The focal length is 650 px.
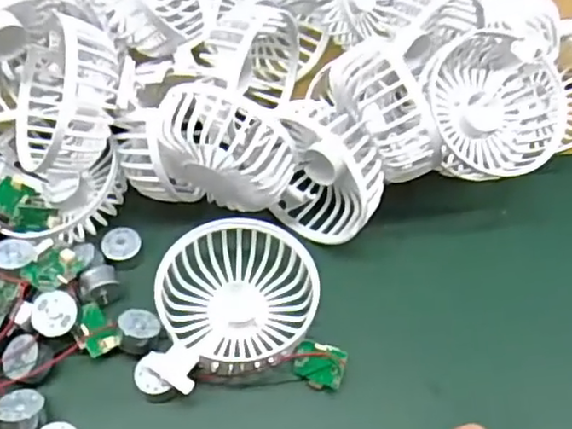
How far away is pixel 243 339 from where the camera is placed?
0.368 meters

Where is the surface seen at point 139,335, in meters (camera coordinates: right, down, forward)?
(-0.079, 0.065, 0.352)

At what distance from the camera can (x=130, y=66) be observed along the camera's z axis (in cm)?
36.6

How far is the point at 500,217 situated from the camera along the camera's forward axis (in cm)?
43.5

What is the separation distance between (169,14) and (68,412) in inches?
10.10

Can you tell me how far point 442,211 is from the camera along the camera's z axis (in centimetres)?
44.1

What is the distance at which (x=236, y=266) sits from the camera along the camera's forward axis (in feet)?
1.299

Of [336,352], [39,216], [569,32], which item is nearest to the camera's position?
[336,352]

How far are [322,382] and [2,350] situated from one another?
173mm

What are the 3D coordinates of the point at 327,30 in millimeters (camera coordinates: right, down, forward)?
(29, -127, 452)

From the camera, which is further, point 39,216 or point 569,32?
point 569,32

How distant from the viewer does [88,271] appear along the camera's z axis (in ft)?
1.224

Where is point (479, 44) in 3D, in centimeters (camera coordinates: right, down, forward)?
(12.1, -10.6, 41.1)

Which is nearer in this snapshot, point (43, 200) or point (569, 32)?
point (43, 200)

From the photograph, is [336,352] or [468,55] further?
[468,55]

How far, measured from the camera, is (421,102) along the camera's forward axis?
0.362 m

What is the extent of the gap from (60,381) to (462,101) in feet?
0.952

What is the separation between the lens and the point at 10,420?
32.1cm

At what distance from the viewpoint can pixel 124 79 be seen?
360 millimetres

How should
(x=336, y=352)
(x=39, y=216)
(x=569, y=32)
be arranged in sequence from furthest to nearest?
1. (x=569, y=32)
2. (x=39, y=216)
3. (x=336, y=352)

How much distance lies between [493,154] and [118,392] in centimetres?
26.8

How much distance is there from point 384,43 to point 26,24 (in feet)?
0.699

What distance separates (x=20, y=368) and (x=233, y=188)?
14.9 centimetres
